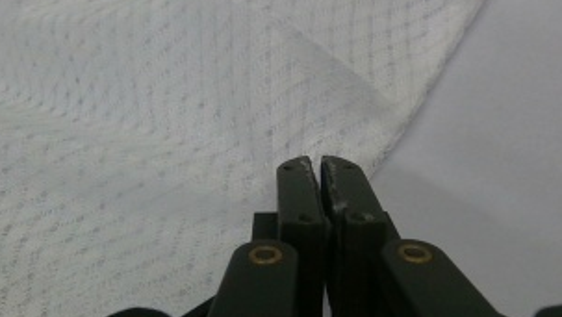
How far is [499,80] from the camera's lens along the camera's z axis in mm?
119

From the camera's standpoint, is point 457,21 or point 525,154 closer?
point 525,154

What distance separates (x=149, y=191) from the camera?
0.128 meters

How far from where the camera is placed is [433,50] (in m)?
0.129

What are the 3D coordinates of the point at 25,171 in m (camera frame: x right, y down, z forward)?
(-0.087, 0.005, 0.138)

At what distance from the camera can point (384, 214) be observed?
7.5cm

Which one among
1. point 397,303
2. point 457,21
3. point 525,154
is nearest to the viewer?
point 397,303

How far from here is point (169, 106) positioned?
0.142 meters

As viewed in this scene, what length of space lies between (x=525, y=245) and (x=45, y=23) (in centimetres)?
18.7

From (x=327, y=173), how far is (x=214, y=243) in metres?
0.041

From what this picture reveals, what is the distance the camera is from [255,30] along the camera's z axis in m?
0.142

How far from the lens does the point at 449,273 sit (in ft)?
0.206

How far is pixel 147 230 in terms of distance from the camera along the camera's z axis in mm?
122

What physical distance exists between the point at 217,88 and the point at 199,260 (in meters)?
0.059

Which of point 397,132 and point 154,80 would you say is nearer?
point 397,132

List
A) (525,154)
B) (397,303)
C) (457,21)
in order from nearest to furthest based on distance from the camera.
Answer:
1. (397,303)
2. (525,154)
3. (457,21)

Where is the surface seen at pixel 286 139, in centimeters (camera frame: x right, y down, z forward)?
(0.2, -0.5, 11.6)

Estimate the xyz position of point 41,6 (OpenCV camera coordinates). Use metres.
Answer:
(-0.101, -0.064, 0.175)

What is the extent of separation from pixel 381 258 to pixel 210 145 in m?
0.081

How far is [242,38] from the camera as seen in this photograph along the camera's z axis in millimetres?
142

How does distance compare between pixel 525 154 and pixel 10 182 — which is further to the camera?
pixel 10 182

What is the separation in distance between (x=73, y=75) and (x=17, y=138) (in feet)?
0.099

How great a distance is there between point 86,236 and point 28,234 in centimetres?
2.1
